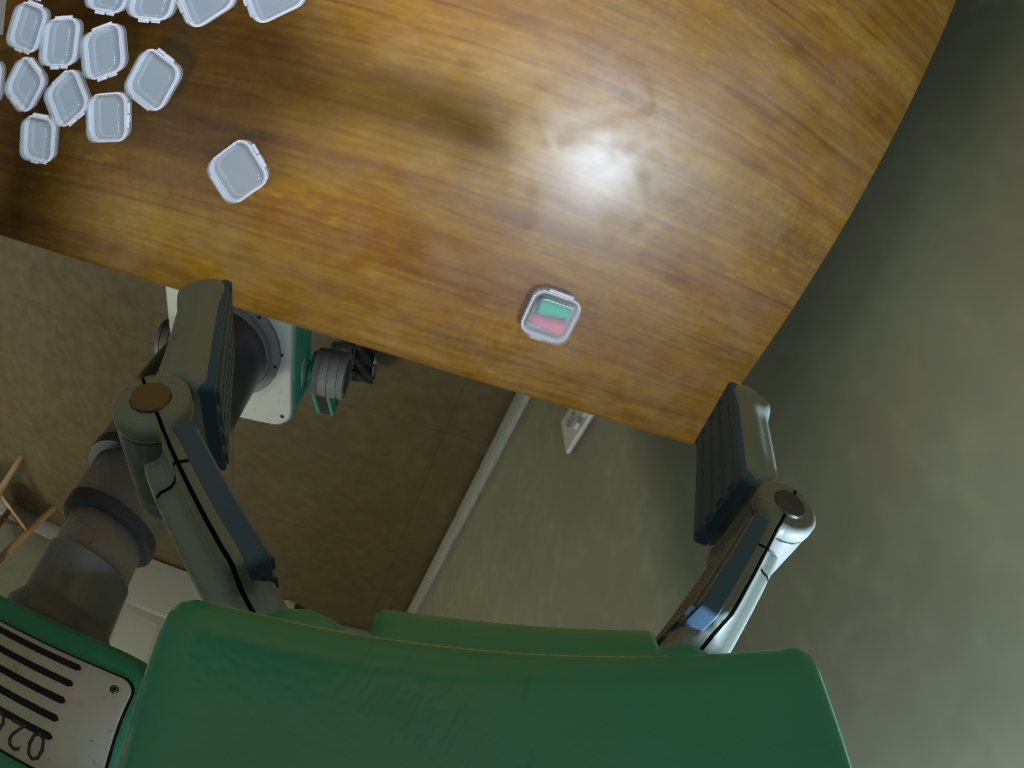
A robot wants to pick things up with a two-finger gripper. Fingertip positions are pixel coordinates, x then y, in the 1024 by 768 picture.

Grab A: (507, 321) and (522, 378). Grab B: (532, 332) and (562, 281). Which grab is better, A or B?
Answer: B

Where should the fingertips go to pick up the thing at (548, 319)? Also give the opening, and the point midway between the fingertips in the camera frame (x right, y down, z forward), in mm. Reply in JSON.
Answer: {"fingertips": [[520, 296], [579, 321]], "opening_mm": 46, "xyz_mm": [27, -52, 354]}

